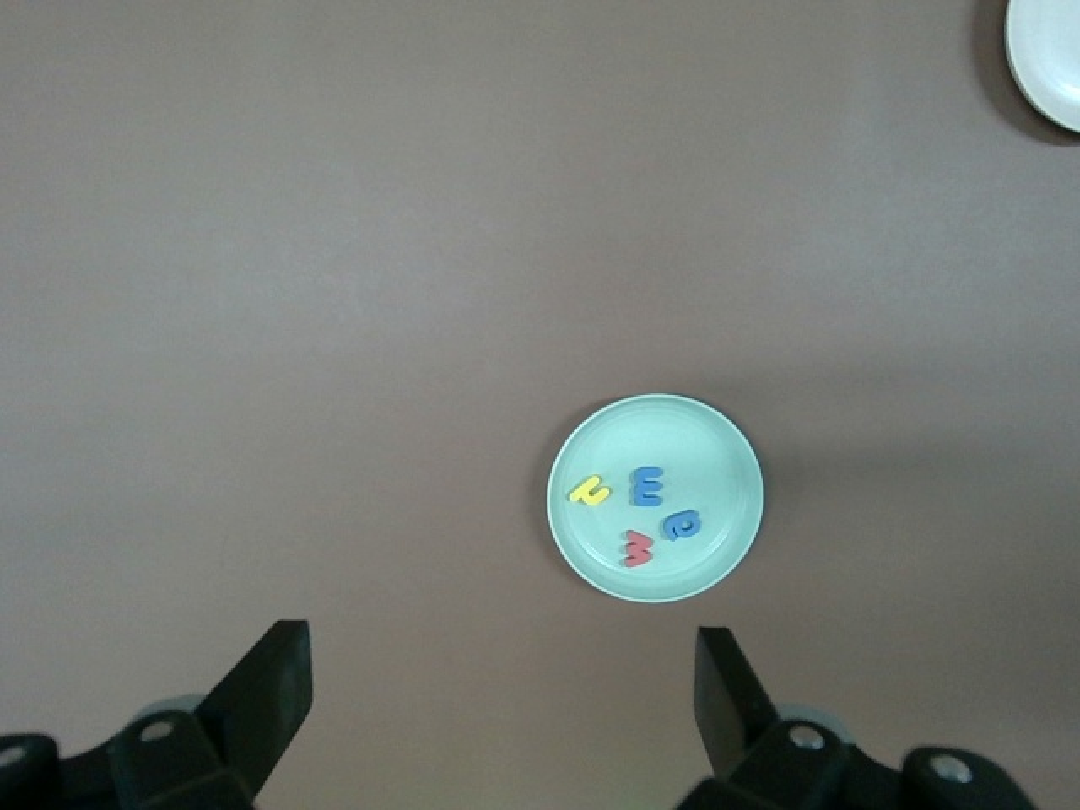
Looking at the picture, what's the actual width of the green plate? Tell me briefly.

My estimate is 7.8 in.

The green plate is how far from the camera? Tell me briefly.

The depth is 24.5 in.

